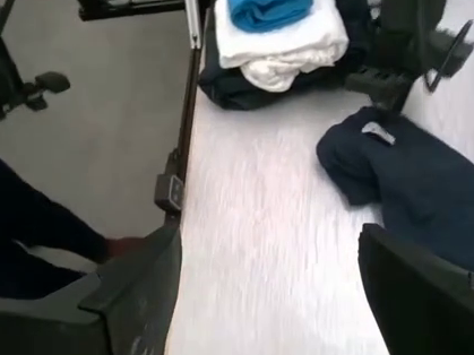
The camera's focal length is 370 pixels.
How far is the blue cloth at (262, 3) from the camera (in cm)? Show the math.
Real size: about 12.6 cm
Edge pixels: (229, 3), (311, 3)
Size in the image = 311 - 229 = 82 px
Distance from the camera = focal length * real size / size in the image = 370 * 12.6 / 82 = 56.9 cm
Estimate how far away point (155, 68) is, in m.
1.892
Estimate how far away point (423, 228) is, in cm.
47.0
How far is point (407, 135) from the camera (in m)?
0.529
